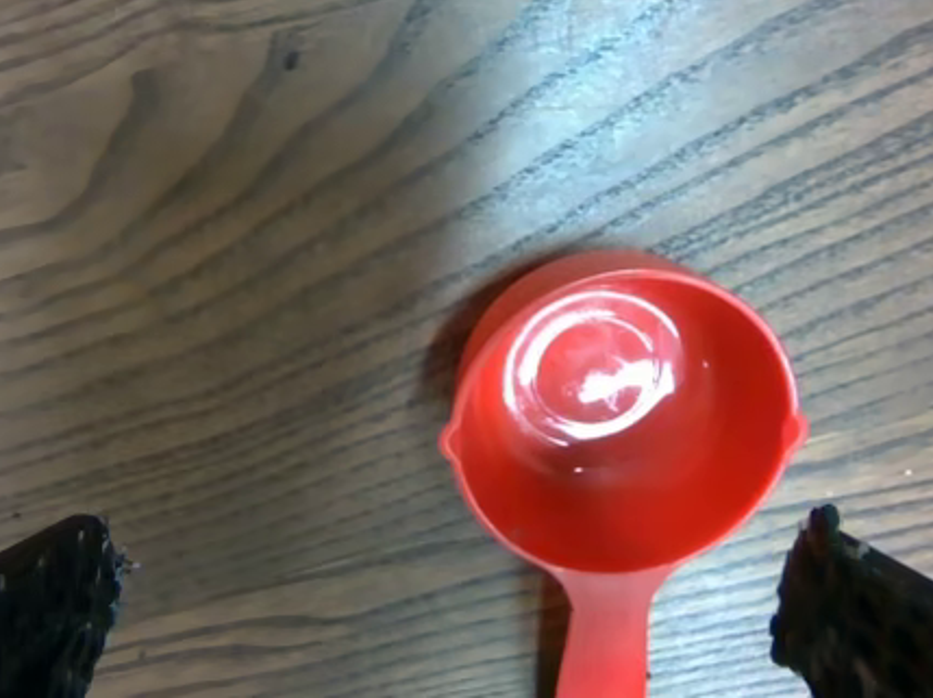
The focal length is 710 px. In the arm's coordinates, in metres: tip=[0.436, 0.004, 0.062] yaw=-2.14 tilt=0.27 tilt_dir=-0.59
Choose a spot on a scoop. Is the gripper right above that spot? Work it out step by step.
Scoop: pixel (625, 429)
Spot straight below the gripper: (454, 451)
Offset right in the image: about 0.038 m
Offset up in the image: about -0.005 m (measured in the arm's xy plane; from this camera angle, the point appears above the landing spot)
Image right, in the arm's axes = (cos(yaw), sin(yaw)) = (cos(-2.14), sin(-2.14)) = (-0.539, -0.842)
Image up, in the arm's axes = (-sin(yaw), cos(yaw)) = (0.842, -0.539)
Move = offset right * image right + offset up * image up = 0.038 * (-0.539, -0.842) + (-0.005) * (0.842, -0.539) = (-0.025, -0.029) m
Target = tip + move = (0.436, 0.004) + (-0.025, -0.029) = (0.411, -0.025) m
Distance to move = sqrt((-0.025)^2 + (-0.029)^2) = 0.038 m
Lined up (within 0.02 m)? 0.038 >= 0.02, so no
